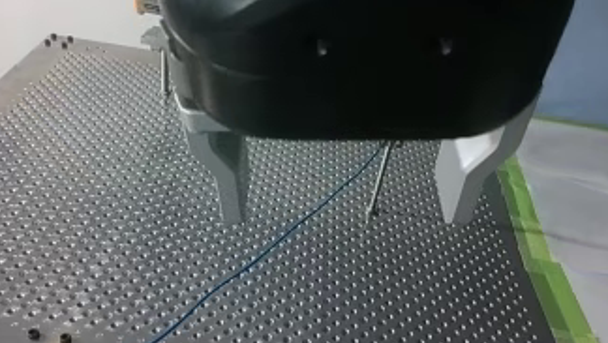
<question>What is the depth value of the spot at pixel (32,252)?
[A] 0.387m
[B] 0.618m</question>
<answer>[B] 0.618m</answer>
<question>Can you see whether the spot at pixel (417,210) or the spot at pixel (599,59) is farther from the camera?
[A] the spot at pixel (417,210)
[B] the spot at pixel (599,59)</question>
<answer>[B] the spot at pixel (599,59)</answer>
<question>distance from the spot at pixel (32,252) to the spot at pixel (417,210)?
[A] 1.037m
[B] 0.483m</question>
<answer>[B] 0.483m</answer>
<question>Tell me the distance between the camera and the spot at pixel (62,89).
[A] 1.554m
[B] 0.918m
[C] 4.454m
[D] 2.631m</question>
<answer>[B] 0.918m</answer>
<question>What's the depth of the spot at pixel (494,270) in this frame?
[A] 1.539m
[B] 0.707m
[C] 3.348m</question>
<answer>[B] 0.707m</answer>
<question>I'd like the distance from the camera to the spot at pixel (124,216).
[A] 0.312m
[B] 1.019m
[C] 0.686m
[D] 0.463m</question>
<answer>[C] 0.686m</answer>
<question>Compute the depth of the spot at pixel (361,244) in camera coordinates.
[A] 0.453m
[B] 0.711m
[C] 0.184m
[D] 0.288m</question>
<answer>[B] 0.711m</answer>
